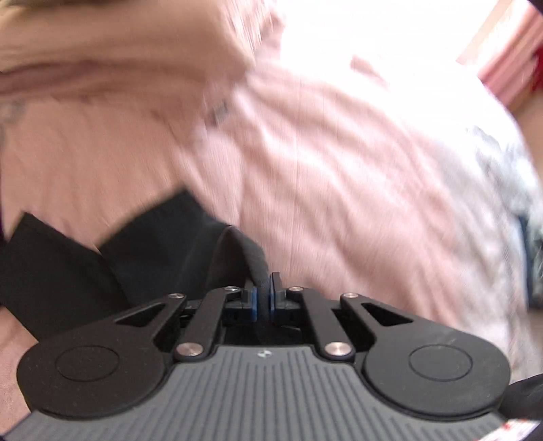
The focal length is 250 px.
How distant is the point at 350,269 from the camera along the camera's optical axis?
0.299 metres

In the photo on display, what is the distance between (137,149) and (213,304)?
0.290 m

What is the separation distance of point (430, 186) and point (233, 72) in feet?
1.247

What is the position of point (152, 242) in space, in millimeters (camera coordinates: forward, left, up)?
(258, 123, -30)

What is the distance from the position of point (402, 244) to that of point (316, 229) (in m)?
0.134

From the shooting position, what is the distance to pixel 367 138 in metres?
0.396

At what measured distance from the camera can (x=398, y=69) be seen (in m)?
0.541

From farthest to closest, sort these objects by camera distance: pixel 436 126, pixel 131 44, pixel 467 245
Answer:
pixel 436 126
pixel 467 245
pixel 131 44

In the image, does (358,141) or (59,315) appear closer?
(59,315)

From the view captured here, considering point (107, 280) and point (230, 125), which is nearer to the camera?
point (107, 280)

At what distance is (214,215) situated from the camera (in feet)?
0.979

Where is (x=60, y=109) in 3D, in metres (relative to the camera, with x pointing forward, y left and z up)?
(0.301, 0.352, 0.183)

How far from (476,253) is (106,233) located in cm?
59.9

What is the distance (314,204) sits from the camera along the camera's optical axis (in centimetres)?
31.8

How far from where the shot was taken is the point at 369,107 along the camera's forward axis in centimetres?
43.4

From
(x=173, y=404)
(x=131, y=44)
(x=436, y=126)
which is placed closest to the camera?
(x=173, y=404)

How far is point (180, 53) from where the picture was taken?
26.7cm

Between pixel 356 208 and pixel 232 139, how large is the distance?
0.198 metres

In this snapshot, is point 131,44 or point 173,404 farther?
point 131,44

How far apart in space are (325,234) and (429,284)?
188 millimetres

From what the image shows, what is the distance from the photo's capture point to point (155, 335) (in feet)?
0.213

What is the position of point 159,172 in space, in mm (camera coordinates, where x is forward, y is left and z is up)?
(298, 132, 53)

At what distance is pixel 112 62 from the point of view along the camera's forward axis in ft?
0.913
